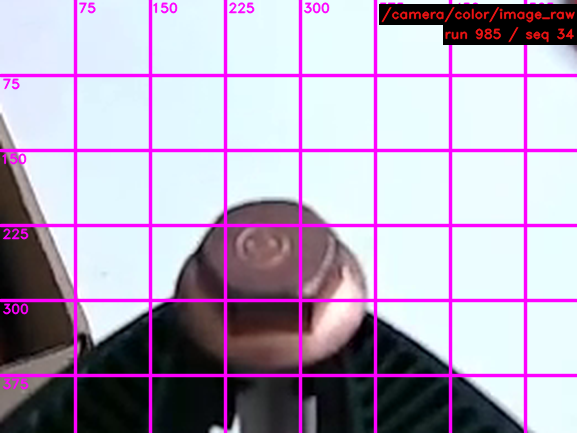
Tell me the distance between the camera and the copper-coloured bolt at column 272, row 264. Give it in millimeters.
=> 117
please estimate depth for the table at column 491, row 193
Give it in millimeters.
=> 421
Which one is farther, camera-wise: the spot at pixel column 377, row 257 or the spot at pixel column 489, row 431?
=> spot at pixel column 377, row 257
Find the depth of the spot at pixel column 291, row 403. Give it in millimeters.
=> 122
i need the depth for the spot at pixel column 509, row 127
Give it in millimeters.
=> 449
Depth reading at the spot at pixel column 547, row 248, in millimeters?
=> 408
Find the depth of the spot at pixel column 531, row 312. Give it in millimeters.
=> 385
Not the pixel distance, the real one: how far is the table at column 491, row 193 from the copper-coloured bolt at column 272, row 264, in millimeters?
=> 317
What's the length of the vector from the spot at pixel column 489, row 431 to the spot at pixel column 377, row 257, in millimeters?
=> 283
